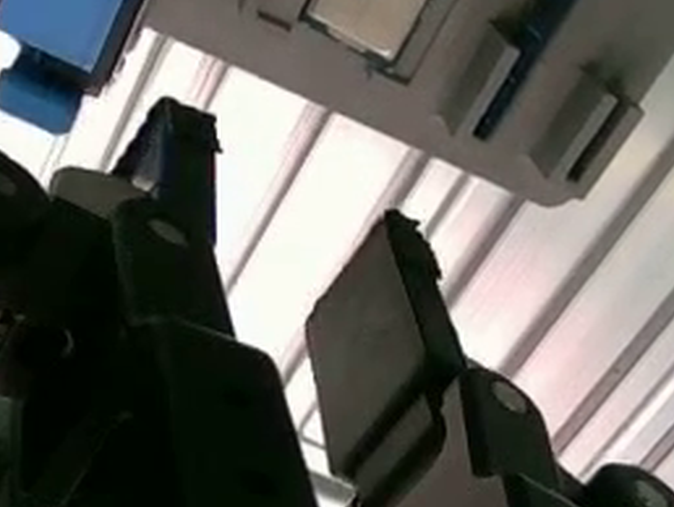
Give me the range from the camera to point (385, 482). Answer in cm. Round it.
13
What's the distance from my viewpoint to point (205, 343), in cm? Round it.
9
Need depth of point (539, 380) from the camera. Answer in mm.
430
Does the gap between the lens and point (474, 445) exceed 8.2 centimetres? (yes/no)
Yes
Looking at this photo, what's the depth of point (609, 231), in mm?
400
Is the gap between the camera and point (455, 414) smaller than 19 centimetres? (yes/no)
Yes
